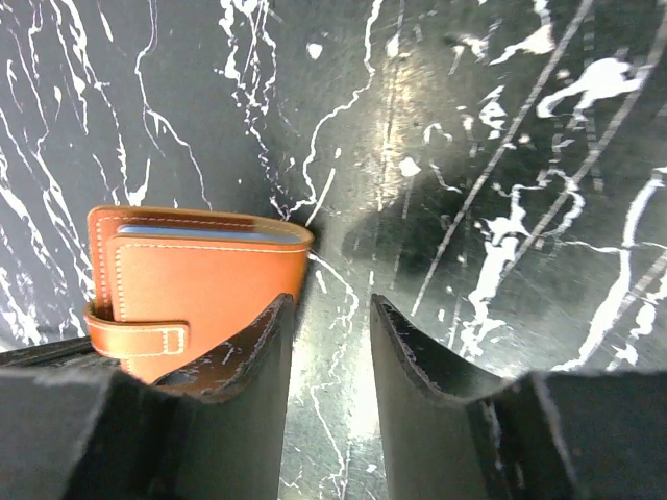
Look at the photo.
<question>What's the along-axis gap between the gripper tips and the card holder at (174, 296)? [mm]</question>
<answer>7</answer>
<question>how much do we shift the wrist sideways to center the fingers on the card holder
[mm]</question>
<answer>61 left</answer>
